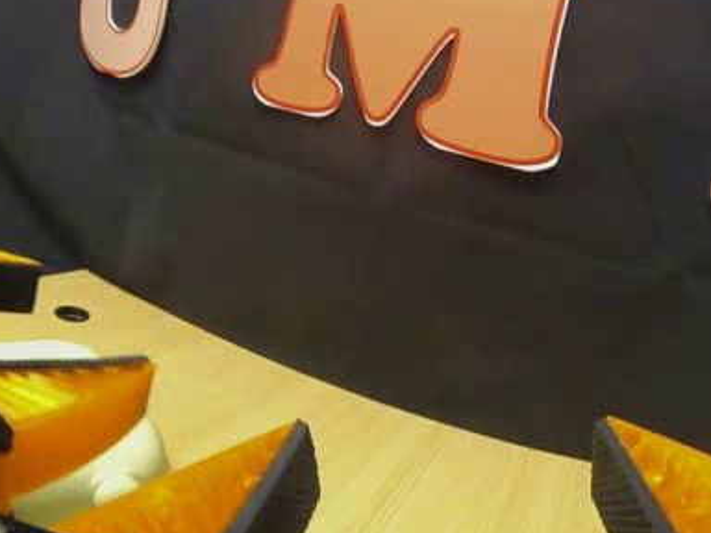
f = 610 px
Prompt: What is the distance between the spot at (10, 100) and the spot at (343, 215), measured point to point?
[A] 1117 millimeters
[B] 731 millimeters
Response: [B] 731 millimeters

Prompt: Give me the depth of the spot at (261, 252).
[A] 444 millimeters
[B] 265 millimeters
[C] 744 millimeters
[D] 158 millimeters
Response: [C] 744 millimeters

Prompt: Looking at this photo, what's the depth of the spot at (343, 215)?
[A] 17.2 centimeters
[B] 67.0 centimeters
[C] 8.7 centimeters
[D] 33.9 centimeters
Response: [B] 67.0 centimeters

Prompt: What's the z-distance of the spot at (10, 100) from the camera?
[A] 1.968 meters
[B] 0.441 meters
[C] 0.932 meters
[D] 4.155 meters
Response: [C] 0.932 meters

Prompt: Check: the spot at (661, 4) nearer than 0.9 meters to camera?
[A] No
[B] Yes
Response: [B] Yes

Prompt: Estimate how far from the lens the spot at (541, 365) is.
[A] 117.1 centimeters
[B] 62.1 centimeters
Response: [B] 62.1 centimeters

